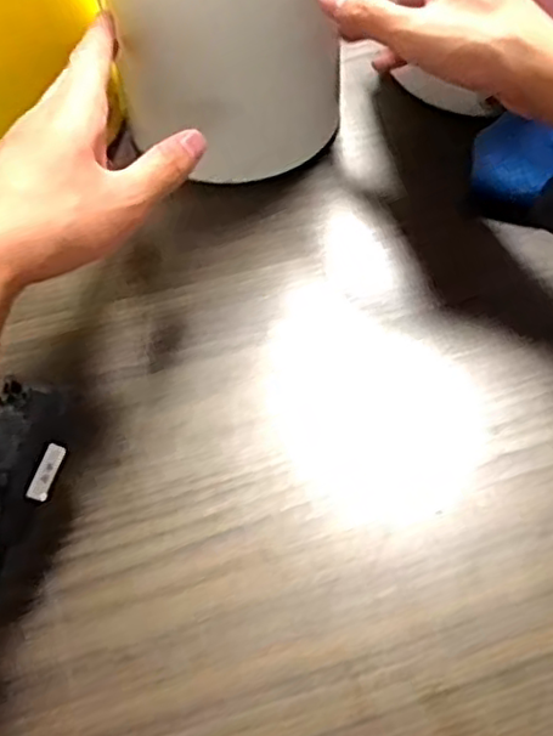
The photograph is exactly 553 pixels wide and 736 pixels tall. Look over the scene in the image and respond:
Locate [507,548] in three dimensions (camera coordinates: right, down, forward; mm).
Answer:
(112, 86, 364)

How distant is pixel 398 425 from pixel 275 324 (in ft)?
0.313

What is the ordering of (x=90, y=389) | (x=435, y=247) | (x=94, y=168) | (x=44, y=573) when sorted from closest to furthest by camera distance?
(x=94, y=168), (x=44, y=573), (x=90, y=389), (x=435, y=247)

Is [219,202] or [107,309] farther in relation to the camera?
[219,202]

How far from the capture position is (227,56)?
0.426 m

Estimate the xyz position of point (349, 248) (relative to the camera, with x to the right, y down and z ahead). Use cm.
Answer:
(4.7, -7.7, 46.7)

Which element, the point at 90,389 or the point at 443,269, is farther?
the point at 443,269

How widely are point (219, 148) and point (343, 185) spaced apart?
0.287ft

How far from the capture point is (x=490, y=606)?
35.1cm

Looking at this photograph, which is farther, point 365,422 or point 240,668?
point 365,422

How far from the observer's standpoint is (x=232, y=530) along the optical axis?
1.254ft

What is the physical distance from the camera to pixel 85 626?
14.17 inches

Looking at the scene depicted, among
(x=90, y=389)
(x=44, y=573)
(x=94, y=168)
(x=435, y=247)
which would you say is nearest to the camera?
(x=94, y=168)

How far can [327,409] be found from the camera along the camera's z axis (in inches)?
16.18

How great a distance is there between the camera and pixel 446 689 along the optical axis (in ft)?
1.106

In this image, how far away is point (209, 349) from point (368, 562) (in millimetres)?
148

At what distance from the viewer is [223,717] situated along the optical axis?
33.8 centimetres

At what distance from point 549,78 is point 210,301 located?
224 millimetres

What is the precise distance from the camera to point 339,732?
0.331 metres

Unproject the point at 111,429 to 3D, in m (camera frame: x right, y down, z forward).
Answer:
(-0.087, 0.031, 0.410)

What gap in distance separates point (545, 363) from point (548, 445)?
52 millimetres

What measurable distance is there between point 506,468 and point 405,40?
0.225 m

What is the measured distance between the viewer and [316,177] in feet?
1.661
